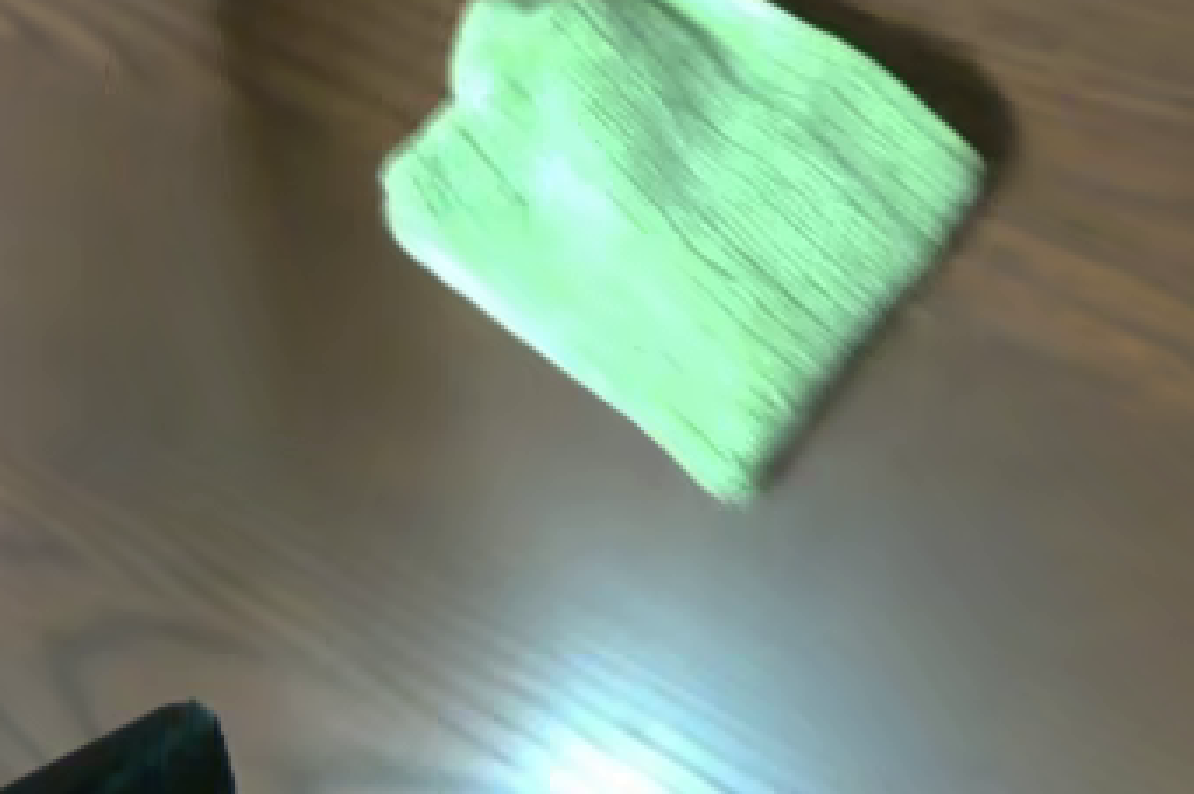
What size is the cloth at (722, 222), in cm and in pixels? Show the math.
True size ≈ 15.4 cm
Edges: (464, 21), (867, 335)
Size in the image = √((867 − 464)² + (335 − 21)²) = 511 px
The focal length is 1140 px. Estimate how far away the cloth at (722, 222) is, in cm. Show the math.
Depth = focal length × true size / size in the image = 1140 × 15.4 / 511 = 34.4 cm
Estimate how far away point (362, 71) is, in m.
0.417
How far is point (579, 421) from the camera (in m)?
0.375
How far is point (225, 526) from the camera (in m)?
0.410
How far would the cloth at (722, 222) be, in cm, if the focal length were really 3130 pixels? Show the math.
Depth = focal length × true size / size in the image = 3130 × 15.4 / 511 = 94.3 cm
